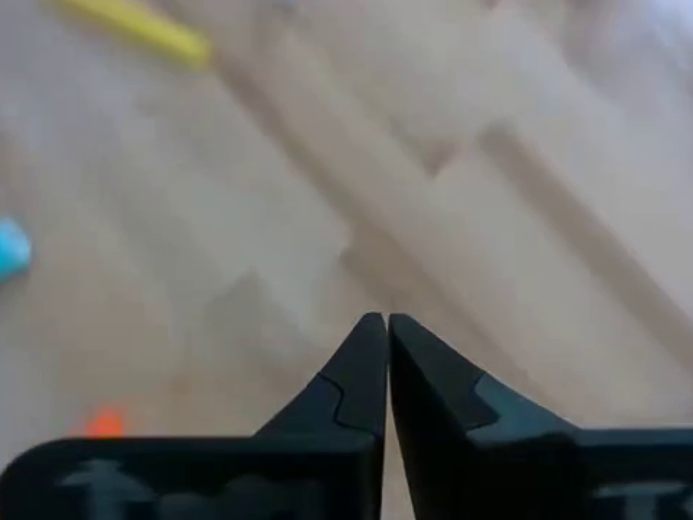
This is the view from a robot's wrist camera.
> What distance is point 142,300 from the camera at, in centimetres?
19.8 cm
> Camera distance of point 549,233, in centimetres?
20.4 cm
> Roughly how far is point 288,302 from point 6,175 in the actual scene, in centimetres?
13.6 cm
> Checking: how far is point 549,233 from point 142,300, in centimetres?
17.6 cm
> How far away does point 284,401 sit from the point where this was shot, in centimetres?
19.3 cm
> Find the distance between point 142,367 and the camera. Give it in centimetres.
19.4 cm
